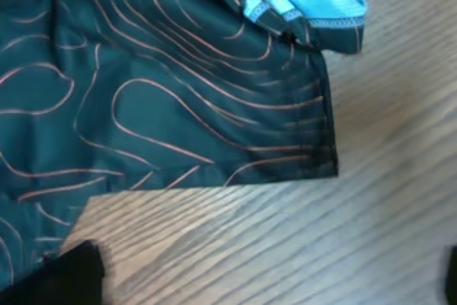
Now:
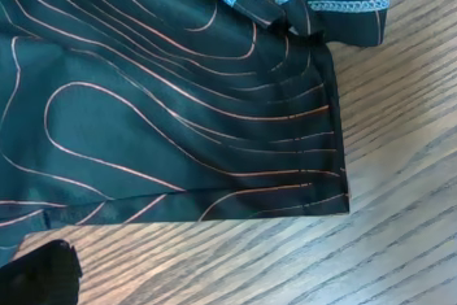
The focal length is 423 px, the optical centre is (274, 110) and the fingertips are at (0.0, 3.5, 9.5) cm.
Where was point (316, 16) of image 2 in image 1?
[313, 30]
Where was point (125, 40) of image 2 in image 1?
[177, 47]
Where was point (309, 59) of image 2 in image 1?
[307, 60]
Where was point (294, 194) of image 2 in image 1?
[296, 163]
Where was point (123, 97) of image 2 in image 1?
[171, 91]
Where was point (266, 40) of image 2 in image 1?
[278, 47]
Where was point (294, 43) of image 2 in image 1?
[297, 49]
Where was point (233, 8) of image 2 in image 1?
[255, 23]
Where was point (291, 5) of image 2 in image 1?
[295, 22]
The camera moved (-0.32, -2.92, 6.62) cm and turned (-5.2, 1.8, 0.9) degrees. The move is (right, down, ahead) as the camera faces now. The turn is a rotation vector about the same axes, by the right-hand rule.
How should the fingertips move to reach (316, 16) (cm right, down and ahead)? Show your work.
Same point in image 1: (313, 30)
Lens distortion: small
With the camera's turn undone = (313, 30) rotated by (5.2, -1.8, -0.9) degrees = (299, -11)
Disparity in y = -11 - 16 = -27 px
Pixels from centre = -11 - 110 = -121 px
Depth = (focal length * move down - pixels from centre * move ahead) / disparity = (423 * (-2.92) - (-121) * 6.62) / (-27) = (-1235.16 - (-801.02)) / (-27) = -434.14 / (-27) = 16.1 cm
Right of the camera = (x - centre x) * depth / focal length = (316 - 274) * 16.1 / 423 = 1.6 cm
Down from the camera = (y - centre y) * depth / focal length = (16 - 110) * 16.1 / 423 = -3.6 cm
Offset = (right, down, depth) - fingertips = (1.6, -3.6, 16.1) - (0.0, 3.5, 9.5) = (1.6, -7.1, 6.6) cm
Would closing now pinch that exact spot? no
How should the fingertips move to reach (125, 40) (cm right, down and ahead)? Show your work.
Same point in image 1: (177, 47)
Lens distortion: small
With the camera's turn undone = (177, 47) rotated by (5.2, -1.8, -0.9) degrees = (160, 8)
Disparity in x = 160 - 125 = 35 px
Pixels from centre = 160 - 274 = -114 px
Depth = (focal length * move right - pixels from centre * move ahead) / disparity = (423 * (-0.32) - (-114) * 6.62) / 35 = (-135.36 - (-754.68)) / 35 = 619.32 / 35 = 17.7 cm
Right of the camera = (x - centre x) * depth / focal length = (125 - 274) * 17.7 / 423 = -6.2 cm
Down from the camera = (y - centre y) * depth / focal length = (40 - 110) * 17.7 / 423 = -2.9 cm
Offset = (right, down, depth) - fingertips = (-6.2, -2.9, 17.7) - (0.0, 3.5, 9.5) = (-6.2, -6.4, 8.2) cm
Would closing now pinch that exact spot? no
